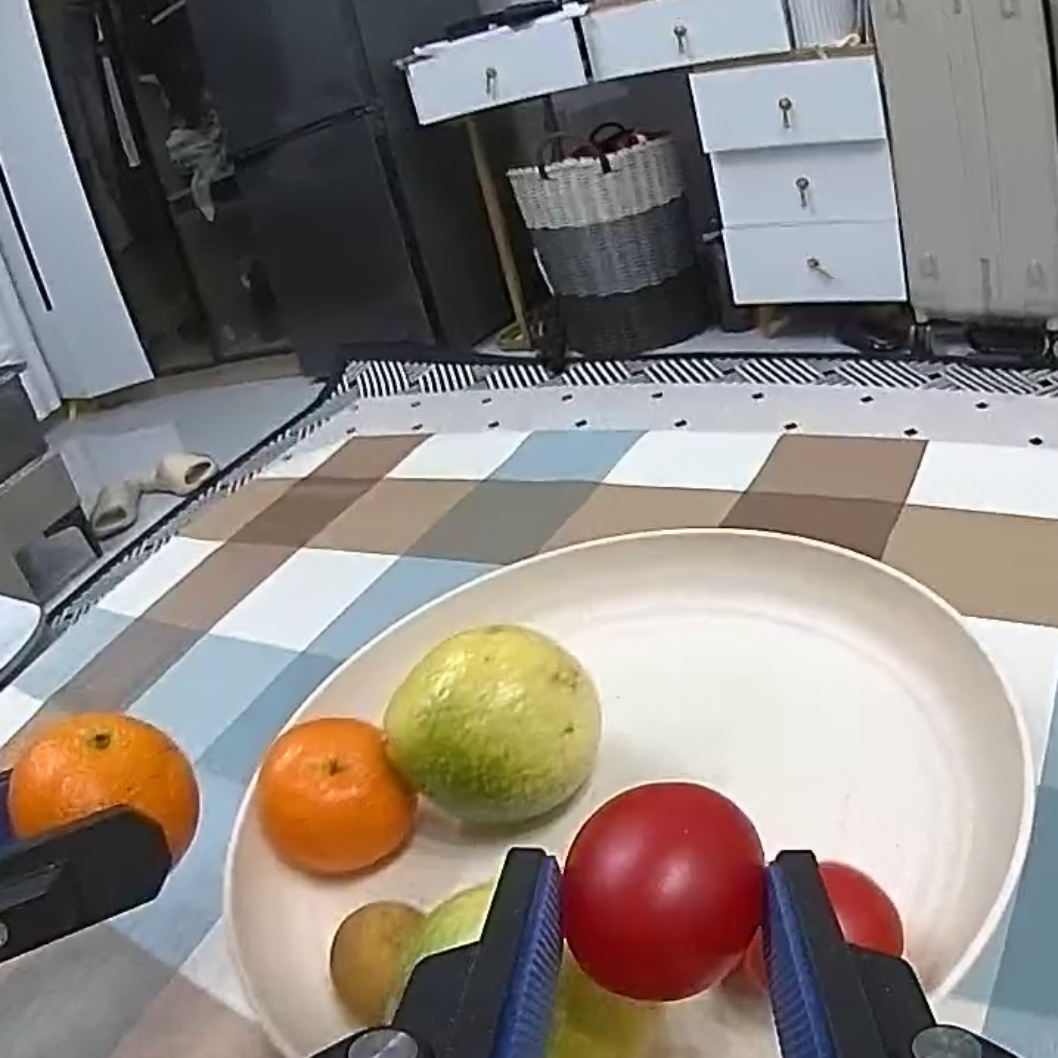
Input: What does the yellow-green citrus fruit at (492,722) measure across? Roughly is fine.
Output: 5 cm
Input: Please estimate how far the small red tomato at (664,889) lies from the yellow-green citrus fruit at (492,722). Roughly is fine.
Output: 10 cm
Input: Which one's further back, the yellow-green citrus fruit at (492,722) or the small red tomato at (664,889)?
Output: the yellow-green citrus fruit
